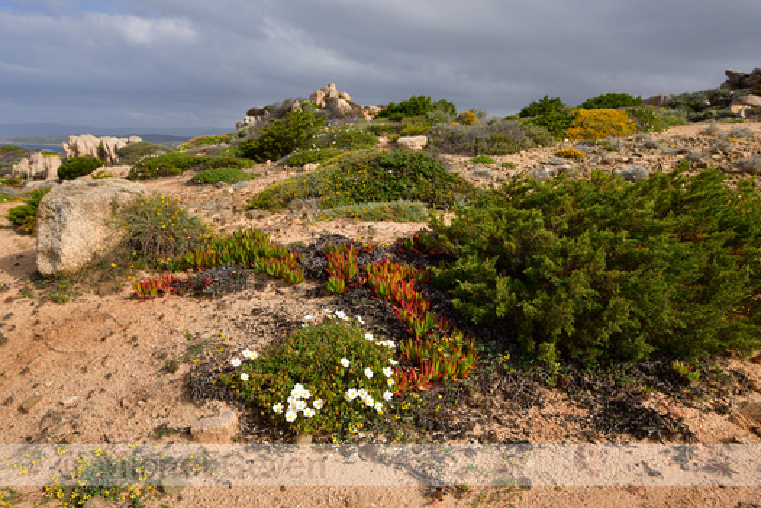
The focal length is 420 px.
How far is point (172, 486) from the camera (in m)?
2.979
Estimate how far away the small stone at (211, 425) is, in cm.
336.6
